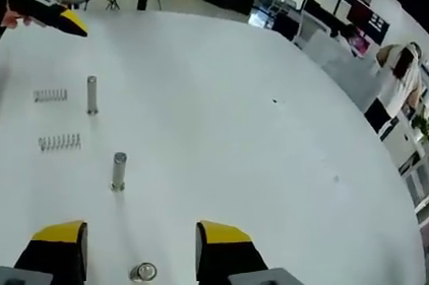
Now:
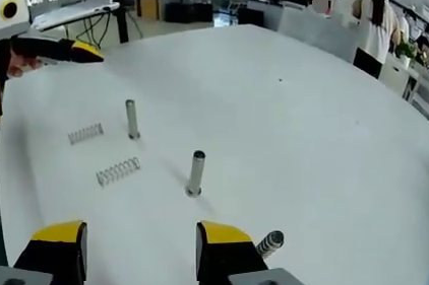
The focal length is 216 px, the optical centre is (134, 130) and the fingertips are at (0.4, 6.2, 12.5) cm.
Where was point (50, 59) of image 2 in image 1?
[39, 21]
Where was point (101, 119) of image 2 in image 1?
[70, 85]
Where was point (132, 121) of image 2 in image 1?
[91, 97]
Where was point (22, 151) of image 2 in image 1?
out of view
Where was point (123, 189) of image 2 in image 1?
[58, 161]
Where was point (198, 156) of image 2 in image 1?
[119, 159]
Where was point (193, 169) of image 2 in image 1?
[114, 169]
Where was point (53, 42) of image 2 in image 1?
[45, 5]
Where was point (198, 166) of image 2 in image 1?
[119, 168]
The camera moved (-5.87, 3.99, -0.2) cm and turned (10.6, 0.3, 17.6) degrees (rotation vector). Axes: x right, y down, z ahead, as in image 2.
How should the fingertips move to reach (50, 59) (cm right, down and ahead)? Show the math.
Match in image 1: (39, 21)
Lens distortion: too large to triangulate
Estimated depth ≈ 27.6 cm
Right of the camera ≈ -11.8 cm
Down from the camera ≈ -10.1 cm
From the fingertips = (right, down, depth) - fingertips = (-11.8, -10.1, 27.6) - (0.4, 6.2, 12.5) = (-12.2, -16.3, 15.1) cm
Between the fingers? no
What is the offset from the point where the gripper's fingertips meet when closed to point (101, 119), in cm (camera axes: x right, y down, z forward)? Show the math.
Match in image 1: (70, 85)
Lens distortion: small
Without the rotation = (70, 85) rotated by (-10.6, -0.3, -17.6) degrees = (65, 146)
Parallax in x = 65 - 101 = -36 px
Pixels from centre = 65 - 134 = -69 px
Depth = (focal length × move right - pixels from centre × move ahead) / parallax = (216 × (-5.87) - (-69) × (-0.2)) / (-36) = (-1267.92 - 13.8) / (-36) = -1281.72 / (-36) = 35.6 cm
Right of the camera = (x - centre x) × depth / focal length = (101 - 134) × 35.6 / 216 = -5.4 cm
Down from the camera = (y - centre y) × depth / focal length = (119 - 130) × 35.6 / 216 = -1.8 cm
From the fingertips = (right, down, depth) - fingertips = (-5.4, -1.8, 35.6) - (0.4, 6.2, 12.5) = (-5.8, -8.0, 23.1) cm
Between the fingers? no
